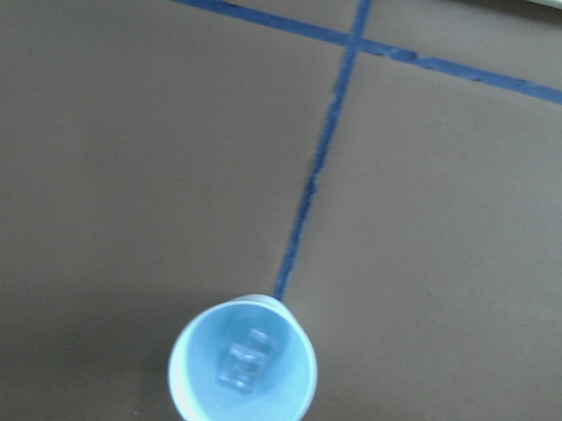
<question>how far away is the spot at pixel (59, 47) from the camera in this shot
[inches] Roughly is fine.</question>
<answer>12 inches or so.</answer>
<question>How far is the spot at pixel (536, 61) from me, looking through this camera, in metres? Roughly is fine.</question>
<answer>It's roughly 0.30 metres from the lens.</answer>
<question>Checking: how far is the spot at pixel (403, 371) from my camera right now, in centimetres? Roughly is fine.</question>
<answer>The camera is 30 centimetres from the spot at pixel (403, 371).</answer>
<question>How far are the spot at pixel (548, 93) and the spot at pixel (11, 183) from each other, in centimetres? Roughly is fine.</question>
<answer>They're about 41 centimetres apart.</answer>
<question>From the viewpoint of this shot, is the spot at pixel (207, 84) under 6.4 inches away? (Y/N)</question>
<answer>N</answer>
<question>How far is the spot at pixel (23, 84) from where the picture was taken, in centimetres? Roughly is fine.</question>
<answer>30 centimetres.</answer>
